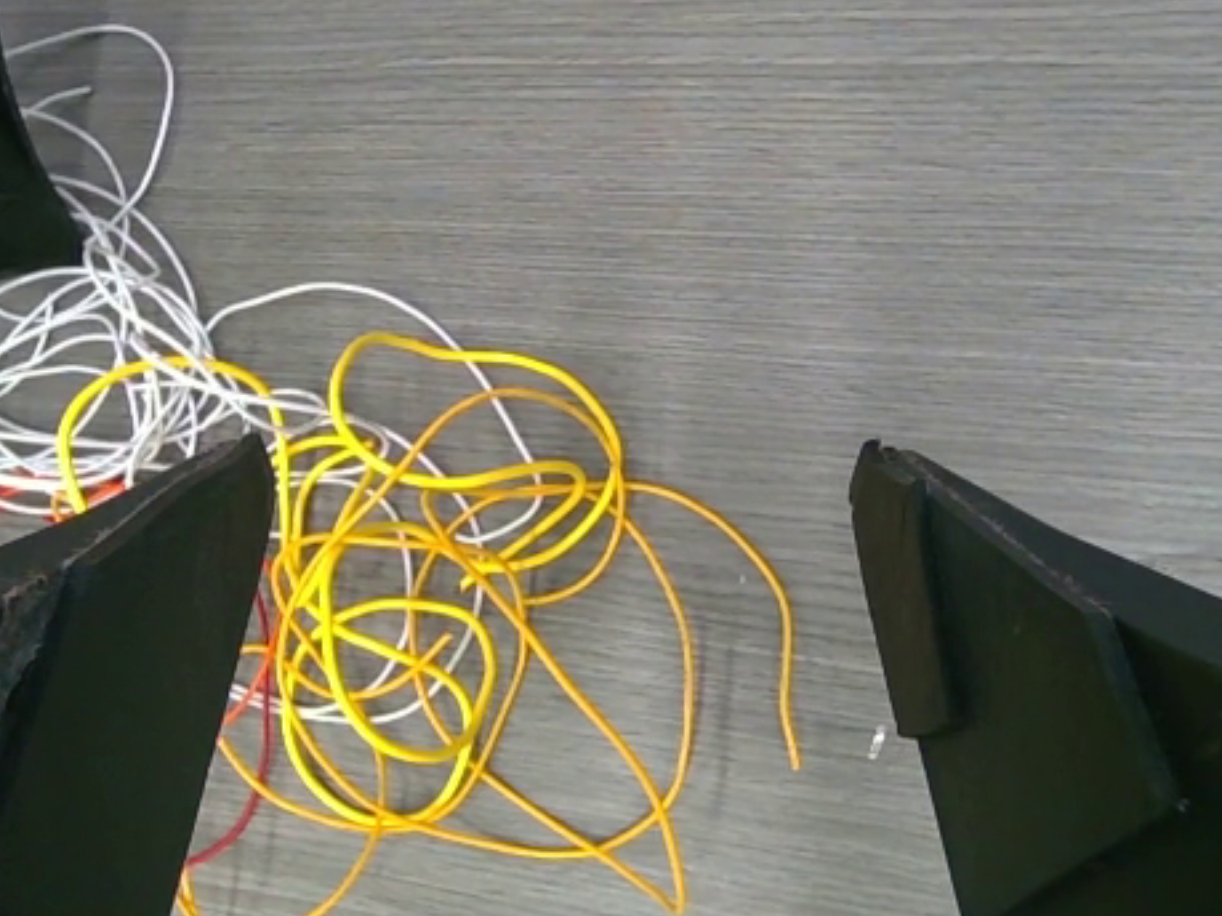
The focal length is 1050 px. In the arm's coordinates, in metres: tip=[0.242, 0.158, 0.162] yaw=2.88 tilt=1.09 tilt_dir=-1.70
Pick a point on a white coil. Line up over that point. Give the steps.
White coil: pixel (22, 328)
Going straight down, the gripper lands at: (699, 520)
Offset right in the picture ≈ -0.224 m
Offset up in the picture ≈ 0.063 m
Picture right, in the arm's axes = (cos(yaw), sin(yaw)) = (cos(2.88), sin(2.88)) = (-0.966, 0.259)
Picture up, in the arm's axes = (-sin(yaw), cos(yaw)) = (-0.259, -0.966)
Move = offset right × picture right + offset up × picture up = -0.224 × (-0.966, 0.259) + 0.063 × (-0.259, -0.966) = (0.200, -0.119) m
Goal = tip + move = (0.242, 0.158) + (0.200, -0.119) = (0.442, 0.039) m
Distance to move = √(0.200² + (-0.119)²) = 0.233 m
Already lined up (within 0.02 m)? 0.233 ≥ 0.02, so no
